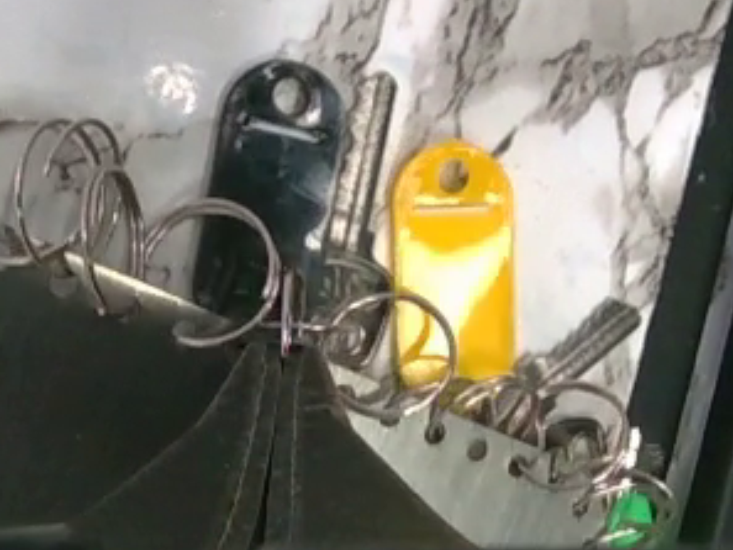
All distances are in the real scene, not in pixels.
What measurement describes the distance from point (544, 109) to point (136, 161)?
83 millimetres

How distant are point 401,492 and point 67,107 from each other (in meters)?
0.09

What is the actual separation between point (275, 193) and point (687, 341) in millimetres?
109

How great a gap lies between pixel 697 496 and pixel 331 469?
0.517 ft

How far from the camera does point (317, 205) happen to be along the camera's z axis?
0.545 ft

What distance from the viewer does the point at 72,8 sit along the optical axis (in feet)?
0.48

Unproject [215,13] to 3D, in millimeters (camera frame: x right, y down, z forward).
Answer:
(-25, -43, 157)

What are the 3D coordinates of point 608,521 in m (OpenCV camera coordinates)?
(0.049, 0.050, 0.200)

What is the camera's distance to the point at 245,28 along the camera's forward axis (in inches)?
6.27

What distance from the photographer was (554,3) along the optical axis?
19.1cm

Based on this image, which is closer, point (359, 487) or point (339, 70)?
point (359, 487)

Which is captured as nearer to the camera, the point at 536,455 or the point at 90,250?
the point at 90,250

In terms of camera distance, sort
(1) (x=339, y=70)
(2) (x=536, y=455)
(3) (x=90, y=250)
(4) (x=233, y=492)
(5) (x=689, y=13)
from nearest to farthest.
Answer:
(4) (x=233, y=492) → (3) (x=90, y=250) → (1) (x=339, y=70) → (2) (x=536, y=455) → (5) (x=689, y=13)

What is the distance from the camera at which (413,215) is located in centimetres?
17.3

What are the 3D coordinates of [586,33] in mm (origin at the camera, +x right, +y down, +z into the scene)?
(44, -49, 196)

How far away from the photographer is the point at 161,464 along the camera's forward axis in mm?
97

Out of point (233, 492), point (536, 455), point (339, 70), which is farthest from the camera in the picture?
point (536, 455)

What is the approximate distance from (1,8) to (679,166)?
0.14 metres

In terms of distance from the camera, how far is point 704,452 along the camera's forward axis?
0.751ft

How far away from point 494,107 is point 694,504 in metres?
0.11

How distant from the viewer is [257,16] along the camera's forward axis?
16.0 centimetres

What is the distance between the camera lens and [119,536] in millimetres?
78

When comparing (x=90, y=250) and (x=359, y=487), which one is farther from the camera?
(x=90, y=250)
